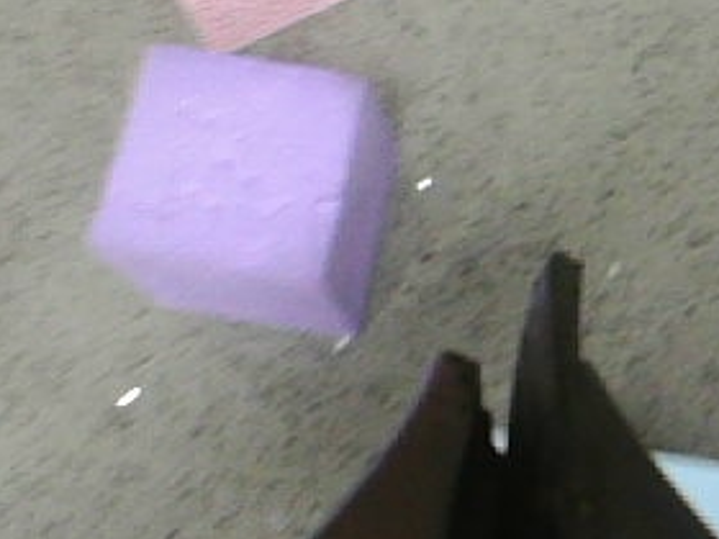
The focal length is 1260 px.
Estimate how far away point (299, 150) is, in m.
0.318
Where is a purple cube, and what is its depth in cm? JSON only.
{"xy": [247, 196], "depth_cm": 31.4}
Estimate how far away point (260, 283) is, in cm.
31.6
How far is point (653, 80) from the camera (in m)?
0.388
